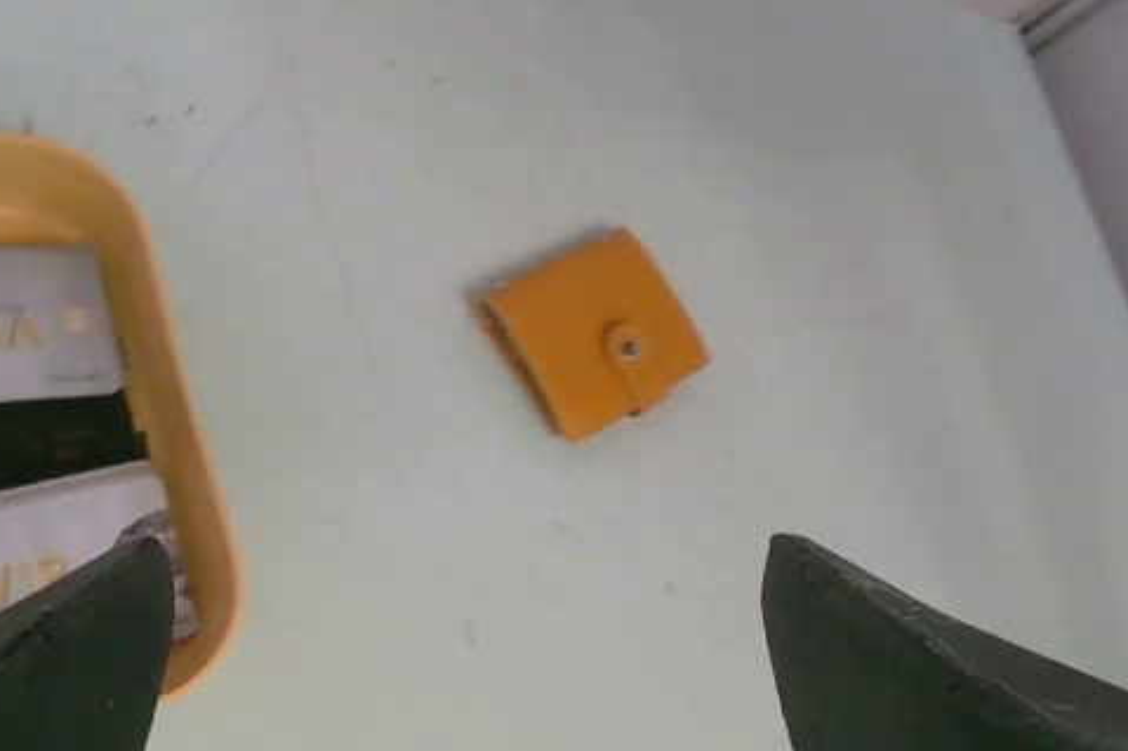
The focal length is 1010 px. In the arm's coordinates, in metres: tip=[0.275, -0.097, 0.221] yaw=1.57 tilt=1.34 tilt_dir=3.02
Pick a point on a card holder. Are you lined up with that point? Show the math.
Card holder: pixel (592, 330)
Where the gripper would land if lowered vertically: (149, 740)
Offset right in the picture ≈ 0.167 m
Offset up in the picture ≈ 0.187 m
Picture right, in the arm's axes = (cos(yaw), sin(yaw)) = (cos(1.57), sin(1.57)) = (0.001, 1.000)
Picture up, in the arm's axes = (-sin(yaw), cos(yaw)) = (-1.000, 0.001)
Move = offset right × picture right + offset up × picture up = 0.167 × (0.001, 1.000) + 0.187 × (-1.000, 0.001) = (-0.187, 0.167) m
Goal = tip + move = (0.275, -0.097) + (-0.187, 0.167) = (0.088, 0.070) m
Length of the move = √((-0.187)² + 0.167²) = 0.251 m
Lined up (within 0.02 m)? 0.251 ≥ 0.02, so no
